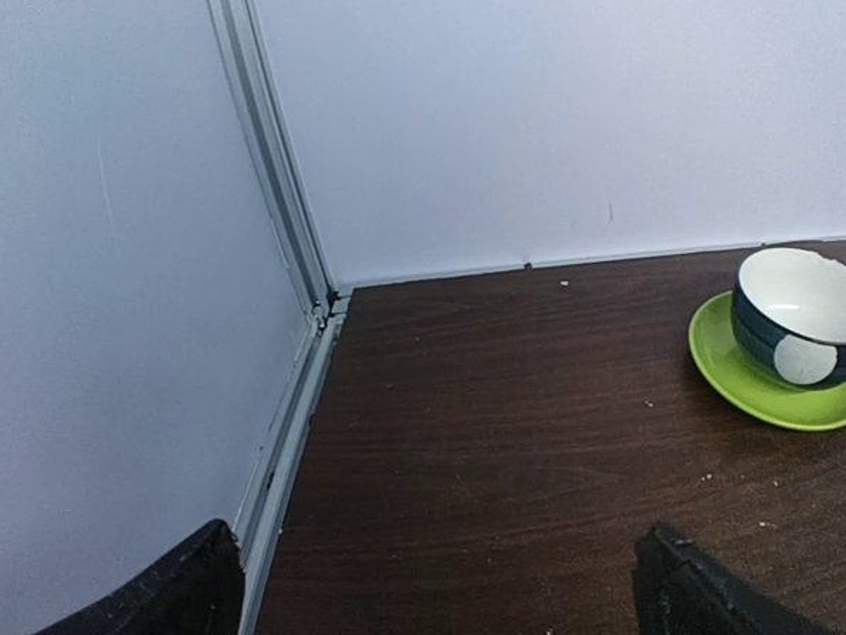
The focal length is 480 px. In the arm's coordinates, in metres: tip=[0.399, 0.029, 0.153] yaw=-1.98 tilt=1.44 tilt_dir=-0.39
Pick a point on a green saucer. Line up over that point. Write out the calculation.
Green saucer: pixel (789, 407)
Where the gripper would land: below the image
Error right in the image ≈ 0.210 m
Error up in the image ≈ 0.127 m
Image right, in the arm's axes = (cos(yaw), sin(yaw)) = (cos(-1.98), sin(-1.98)) = (-0.398, -0.917)
Image up, in the arm's axes = (-sin(yaw), cos(yaw)) = (0.917, -0.398)
Move = error right × image right + error up × image up = 0.210 × (-0.398, -0.917) + 0.127 × (0.917, -0.398) = (0.033, -0.243) m
Goal = tip + move = (0.399, 0.029) + (0.033, -0.243) = (0.432, -0.214) m
Distance to move = √(0.033² + (-0.243)²) = 0.245 m
Already lined up (within 0.02 m)? 0.245 ≥ 0.02, so no
